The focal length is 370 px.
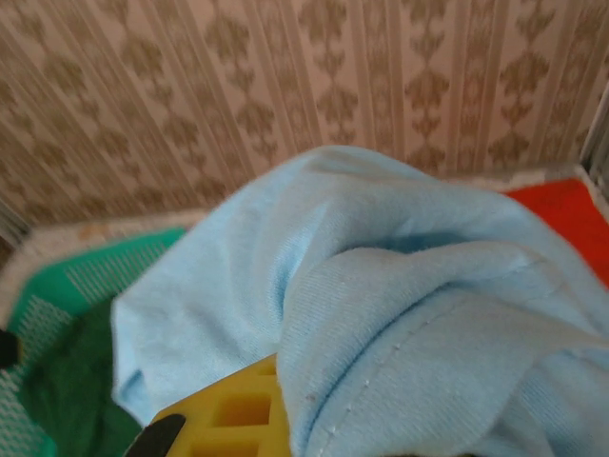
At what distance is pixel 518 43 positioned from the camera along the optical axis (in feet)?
1.71

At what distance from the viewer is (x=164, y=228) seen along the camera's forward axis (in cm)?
74.2

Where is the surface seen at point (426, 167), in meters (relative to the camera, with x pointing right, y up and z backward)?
(0.221, 0.113, -0.686)

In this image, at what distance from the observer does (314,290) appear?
7.7cm

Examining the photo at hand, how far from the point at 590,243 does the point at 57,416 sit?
2.444ft

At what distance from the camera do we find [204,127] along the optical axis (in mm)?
651

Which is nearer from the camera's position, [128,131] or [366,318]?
[366,318]

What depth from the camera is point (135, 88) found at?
0.60m

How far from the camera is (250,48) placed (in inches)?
21.53

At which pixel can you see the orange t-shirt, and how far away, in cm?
[561, 214], 53.0 cm

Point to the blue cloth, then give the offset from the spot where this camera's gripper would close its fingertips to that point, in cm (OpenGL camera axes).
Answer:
(381, 315), offset (1.2, 2.0, 2.5)

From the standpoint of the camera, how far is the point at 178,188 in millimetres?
760

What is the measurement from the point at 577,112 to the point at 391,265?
69.1cm

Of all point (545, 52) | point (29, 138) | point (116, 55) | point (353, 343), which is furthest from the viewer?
point (29, 138)

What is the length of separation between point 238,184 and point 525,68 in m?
0.53

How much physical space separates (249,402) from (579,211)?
1.994ft

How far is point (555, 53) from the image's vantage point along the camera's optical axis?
526 mm

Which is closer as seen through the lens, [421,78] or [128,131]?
[421,78]

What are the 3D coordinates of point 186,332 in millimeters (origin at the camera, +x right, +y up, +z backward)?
(-39, -34, -119)
